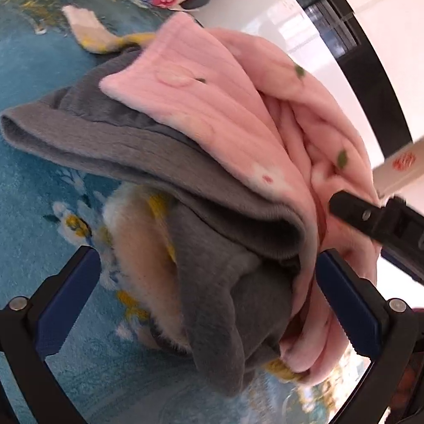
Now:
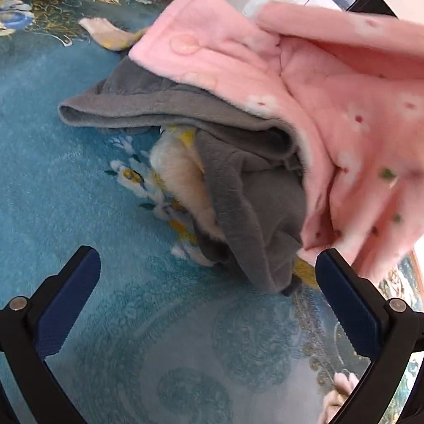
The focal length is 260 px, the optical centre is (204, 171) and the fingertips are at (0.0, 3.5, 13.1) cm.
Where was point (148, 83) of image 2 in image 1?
[118, 112]
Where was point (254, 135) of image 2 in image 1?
[252, 222]
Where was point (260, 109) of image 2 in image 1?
[265, 186]
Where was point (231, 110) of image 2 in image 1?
[226, 181]
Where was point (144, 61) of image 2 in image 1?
[120, 91]
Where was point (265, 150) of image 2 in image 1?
[260, 242]
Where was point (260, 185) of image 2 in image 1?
[249, 293]
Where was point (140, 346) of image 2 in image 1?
out of view
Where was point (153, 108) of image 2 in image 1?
[118, 156]
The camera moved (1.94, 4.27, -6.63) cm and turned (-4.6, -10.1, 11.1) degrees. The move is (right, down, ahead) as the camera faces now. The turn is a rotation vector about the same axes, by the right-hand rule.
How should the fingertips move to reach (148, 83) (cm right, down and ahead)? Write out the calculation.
Match in image 1: (118, 112)
Lens distortion: too large to triangulate
Estimated depth ≈ 27.4 cm
Right of the camera ≈ -6.3 cm
Down from the camera ≈ -9.7 cm
Offset = (right, down, depth) - fingertips = (-6.3, -9.7, 27.4) - (0.0, 3.5, 13.1) = (-6.3, -13.2, 14.3) cm
Between the fingers? no
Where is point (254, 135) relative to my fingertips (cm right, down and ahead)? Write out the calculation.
Match in image 1: (252, 222)
Lens distortion: small
Without the rotation = (252, 222) rotated by (4.6, 10.1, -11.1) degrees = (308, 188)
Parallax in x = 308 - 254 = 54 px
Pixels from centre = 308 - 204 = 104 px
Depth = (focal length · move right - pixels from centre · move ahead) / parallax = (260 · 1.94 - 104 · (-6.63)) / 54 = (504.4 - (-689.52)) / 54 = 1193.92 / 54 = 22.1 cm
Right of the camera = (x - centre x) · depth / focal length = (254 - 204) · 22.1 / 260 = 4.2 cm
Down from the camera = (y - centre y) · depth / focal length = (135 - 171) · 22.1 / 260 = -3.1 cm
Offset = (right, down, depth) - fingertips = (4.2, -3.1, 22.1) - (0.0, 3.5, 13.1) = (4.2, -6.6, 9.0) cm
Between the fingers? no
